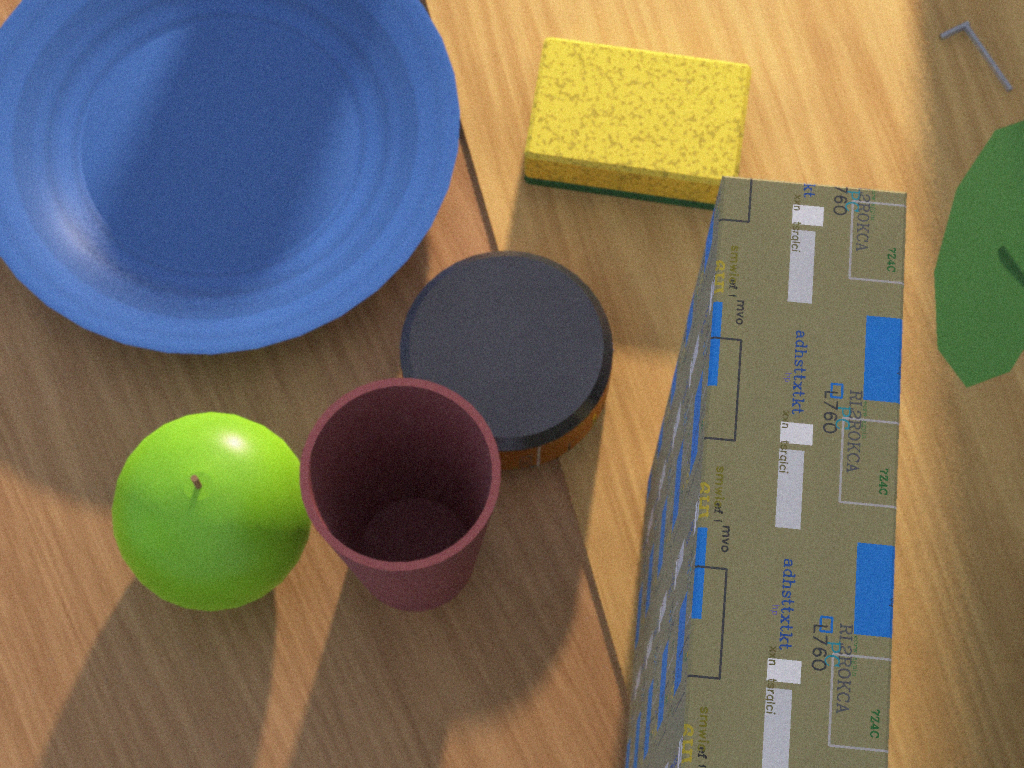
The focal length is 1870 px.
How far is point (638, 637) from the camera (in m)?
0.711
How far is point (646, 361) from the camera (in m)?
0.775
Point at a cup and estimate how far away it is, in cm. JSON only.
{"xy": [402, 488], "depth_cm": 74.3}
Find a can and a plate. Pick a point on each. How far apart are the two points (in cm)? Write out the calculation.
Can: at (514, 350), depth ≈ 73.9 cm
Plate: at (219, 161), depth ≈ 80.4 cm
Difference in the image plane ≈ 15.1 cm
Depth difference = 80.4 - 73.9 = 6.5 cm
Total distance = √(difference in the image plane² + depth difference²) = √(15.1² + 6.5²) = 16.4 cm
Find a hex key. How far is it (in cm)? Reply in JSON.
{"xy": [980, 48], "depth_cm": 82.1}
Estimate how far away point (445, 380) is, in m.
0.735
